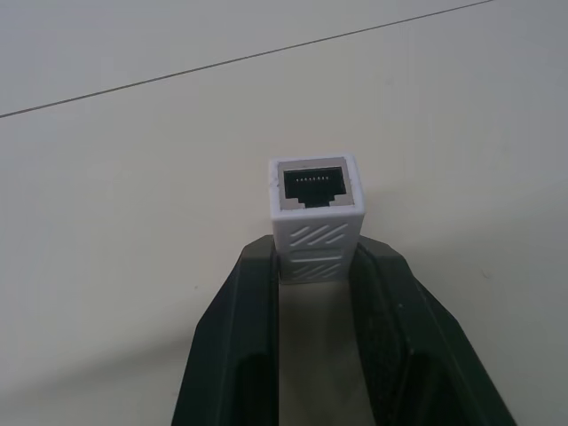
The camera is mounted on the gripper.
Tell me the distance between the camera and pixel (175, 267). In centimetres, please. A rough figure will do. Number only.
10

how far away is pixel (213, 82) from the camera in this shot
In centimetres, please. A rough figure will do. Number only.
15

Please estimate how far pixel (213, 82) lies from pixel (278, 208). In centimetres, please. A rough figure will do. Number only.
10

Quick sanity check: pixel (51, 113) more than 30 centimeters out from the camera?
Nope.

